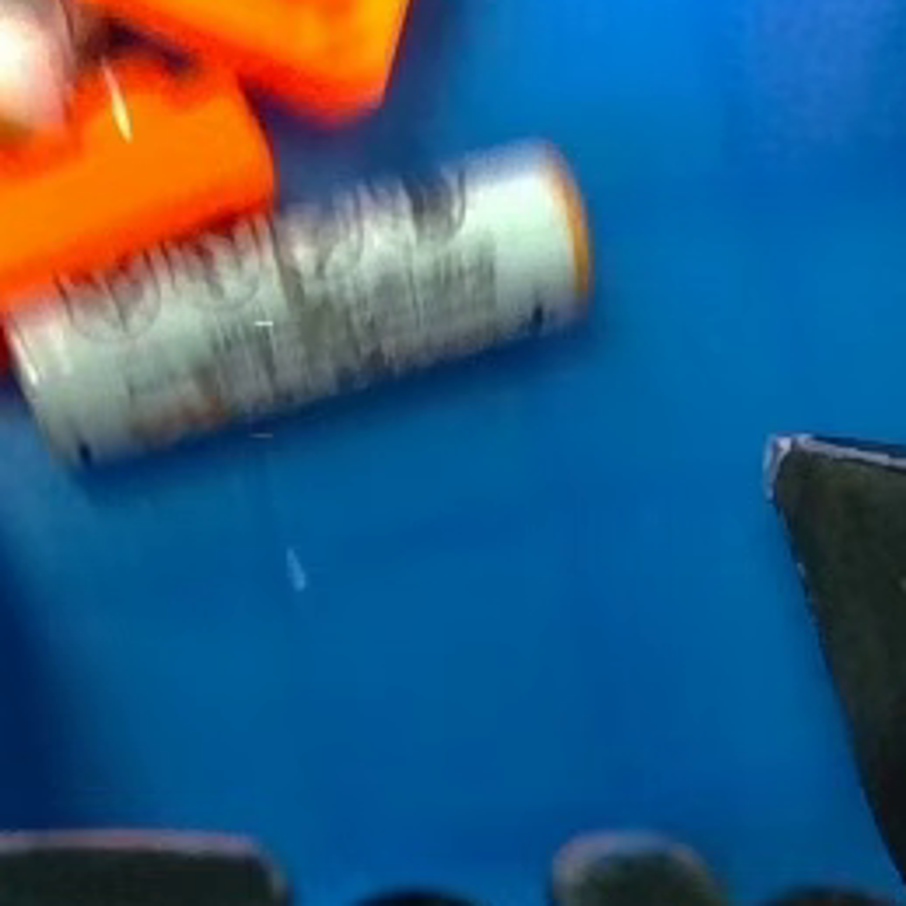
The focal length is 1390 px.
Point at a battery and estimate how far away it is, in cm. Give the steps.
Location: (292, 309)
Opposite edges: (25, 390), (581, 220)
Apparent size = √((581 − 25)² + (390 − 220)²) = 581 px
True size ≈ 4.5 cm
Depth = focal length × true size ÷ apparent size = 1390 × 4.5 ÷ 581 = 10.8 cm
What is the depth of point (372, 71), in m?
0.110
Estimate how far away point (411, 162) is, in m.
0.120
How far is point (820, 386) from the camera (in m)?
0.117
